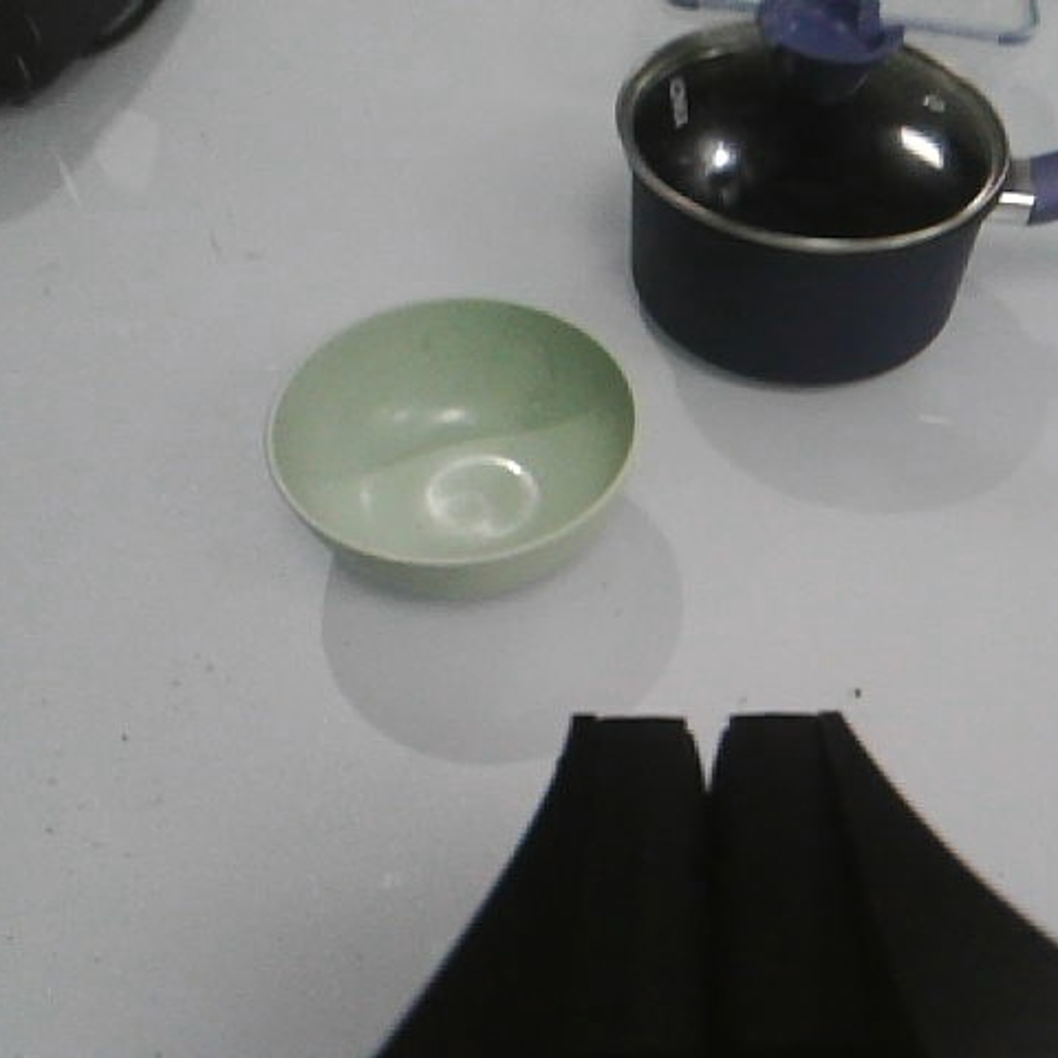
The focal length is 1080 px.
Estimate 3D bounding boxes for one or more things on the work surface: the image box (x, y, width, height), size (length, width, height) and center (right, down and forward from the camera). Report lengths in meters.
- green bowl: [267, 300, 370, 297], [0.137, 0.129, 0.054], [-0.027, -0.026, 0.436] m

